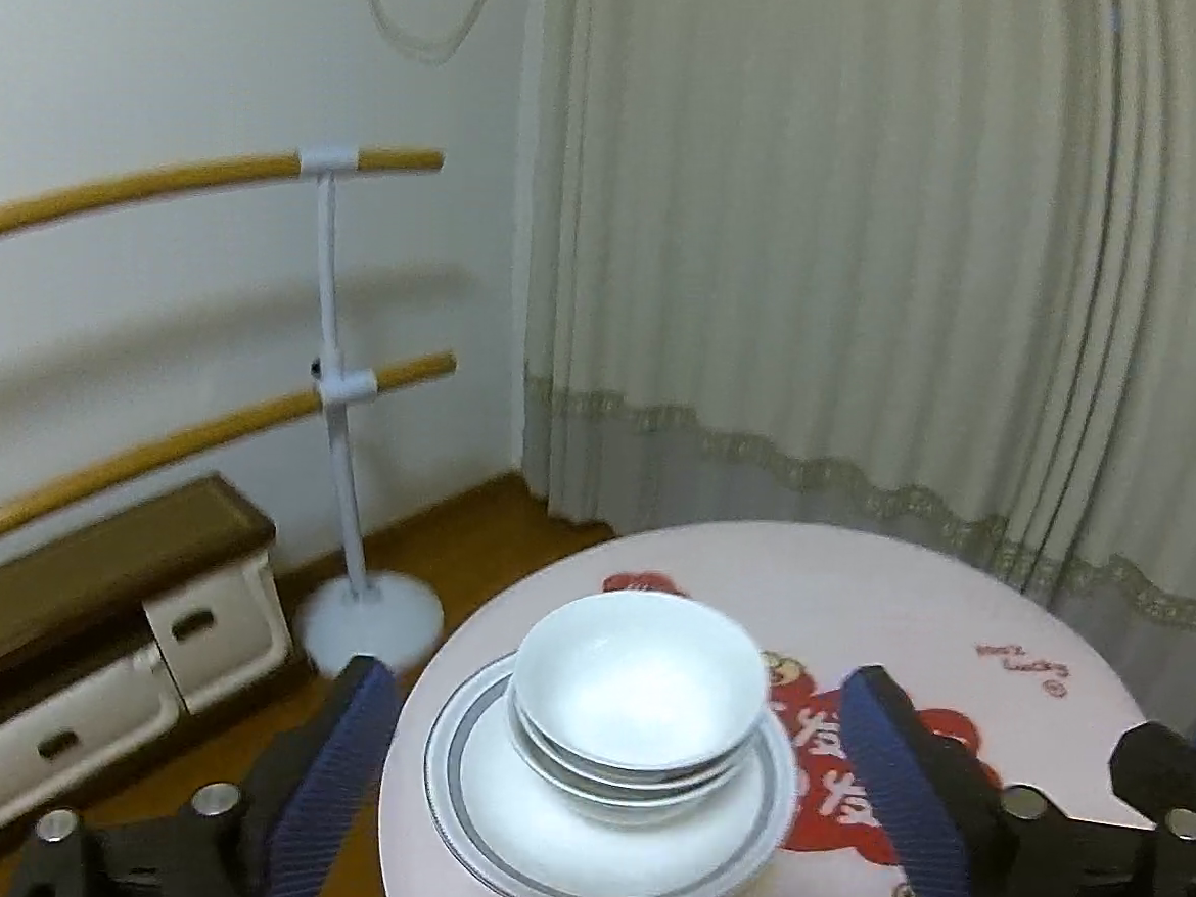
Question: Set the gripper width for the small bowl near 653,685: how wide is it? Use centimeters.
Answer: 12.9 centimeters or so.

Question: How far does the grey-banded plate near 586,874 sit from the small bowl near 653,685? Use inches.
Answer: Around 4.4 inches, point to point.

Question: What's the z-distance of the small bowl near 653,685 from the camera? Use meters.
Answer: It's roughly 0.334 meters from the lens.

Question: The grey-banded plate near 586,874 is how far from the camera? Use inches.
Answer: About 12.2 inches from the camera.

